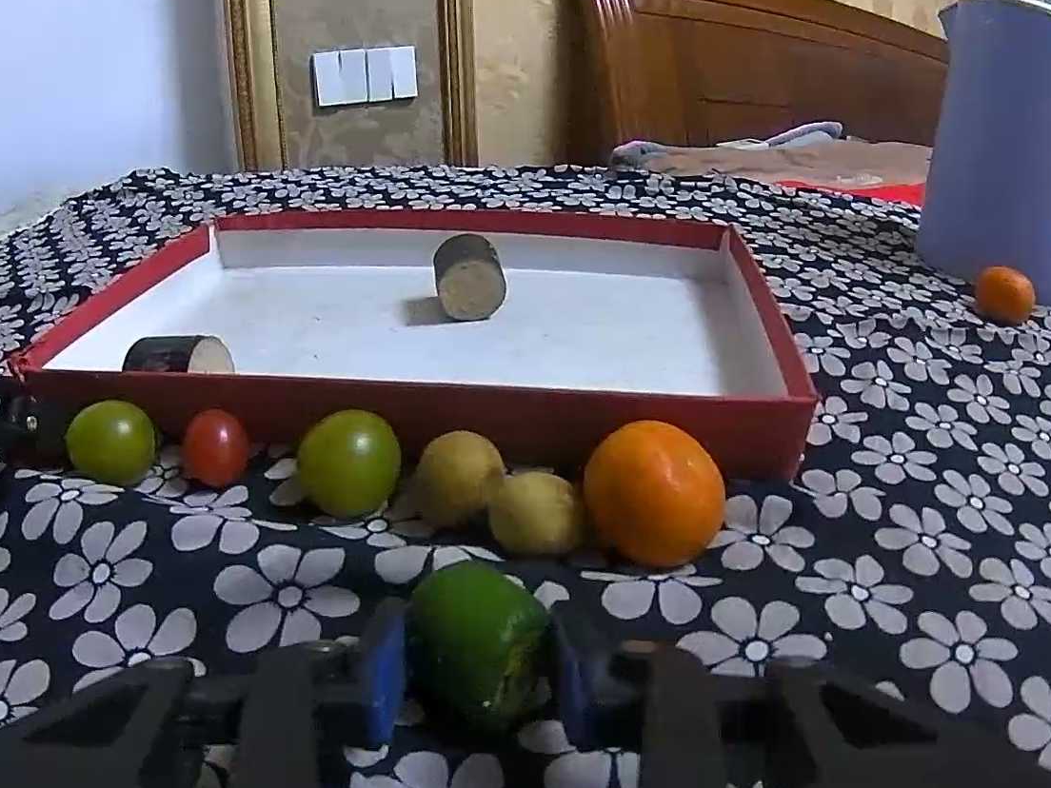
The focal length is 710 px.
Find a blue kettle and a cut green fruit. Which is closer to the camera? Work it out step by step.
Blue kettle: at (1014, 171), depth ≈ 37.8 cm
Cut green fruit: at (475, 627), depth ≈ 12.9 cm
Depths: 12.9 < 37.8
Closer: cut green fruit
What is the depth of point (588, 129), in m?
1.249
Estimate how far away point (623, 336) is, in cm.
32.7
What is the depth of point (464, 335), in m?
0.333
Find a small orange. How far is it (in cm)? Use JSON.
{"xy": [1003, 296], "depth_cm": 35.5}
